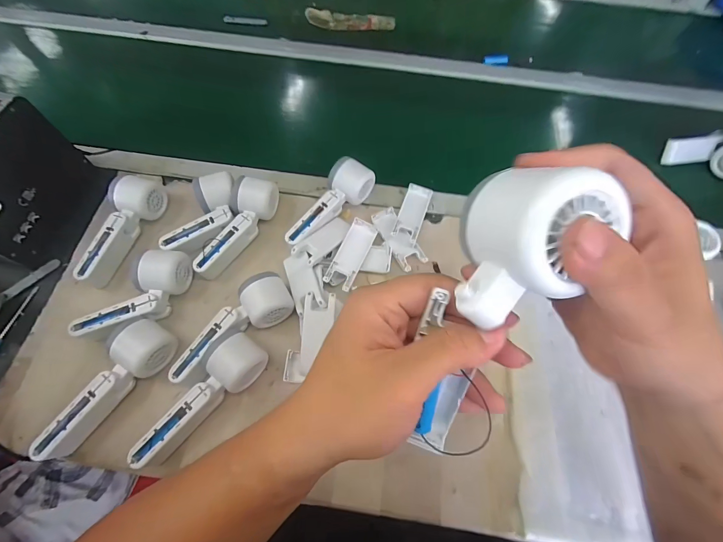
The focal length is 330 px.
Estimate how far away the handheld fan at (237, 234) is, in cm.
47.2
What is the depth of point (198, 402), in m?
0.350
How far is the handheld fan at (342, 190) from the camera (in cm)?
49.0
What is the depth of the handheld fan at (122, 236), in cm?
46.6
